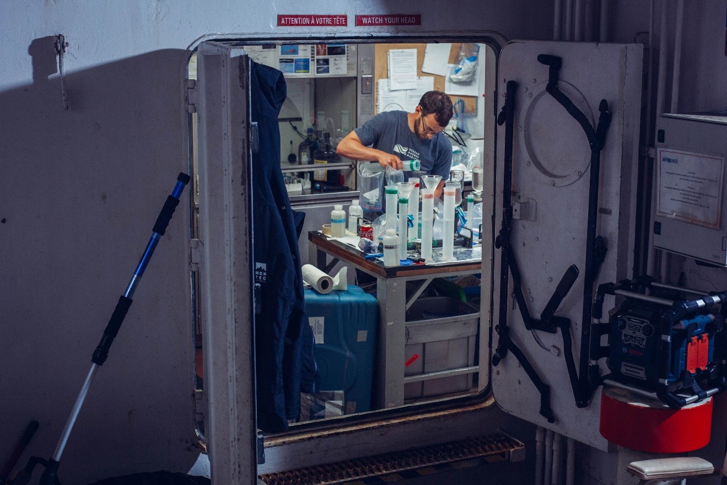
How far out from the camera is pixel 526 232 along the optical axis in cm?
332

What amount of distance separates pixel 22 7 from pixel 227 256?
1.10 meters

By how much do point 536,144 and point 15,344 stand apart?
2117 millimetres

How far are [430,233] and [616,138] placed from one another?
4.78ft

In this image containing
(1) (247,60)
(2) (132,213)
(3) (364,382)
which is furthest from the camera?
(3) (364,382)

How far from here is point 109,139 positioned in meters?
2.92

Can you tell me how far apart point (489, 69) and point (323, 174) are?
9.85ft

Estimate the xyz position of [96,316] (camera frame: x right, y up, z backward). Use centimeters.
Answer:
(-100, -28, -302)

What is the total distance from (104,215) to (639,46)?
200cm

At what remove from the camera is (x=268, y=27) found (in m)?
3.02

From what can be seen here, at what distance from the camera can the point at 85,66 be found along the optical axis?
9.28 feet

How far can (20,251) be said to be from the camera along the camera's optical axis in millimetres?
2883

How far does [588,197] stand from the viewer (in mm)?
2994

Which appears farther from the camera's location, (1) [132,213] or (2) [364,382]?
(2) [364,382]

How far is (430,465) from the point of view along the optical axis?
3449 mm

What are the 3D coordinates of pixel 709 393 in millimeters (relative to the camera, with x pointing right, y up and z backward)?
(1132, -495, -2641)

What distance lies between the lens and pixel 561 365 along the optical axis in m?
3.21

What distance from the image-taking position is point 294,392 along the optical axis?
2.95m

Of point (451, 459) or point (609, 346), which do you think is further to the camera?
point (451, 459)

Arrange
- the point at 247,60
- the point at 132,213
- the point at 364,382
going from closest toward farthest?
the point at 247,60
the point at 132,213
the point at 364,382

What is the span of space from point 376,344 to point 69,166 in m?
1.96

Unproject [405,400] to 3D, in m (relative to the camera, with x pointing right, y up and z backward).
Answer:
(0.24, -0.89, -4.55)
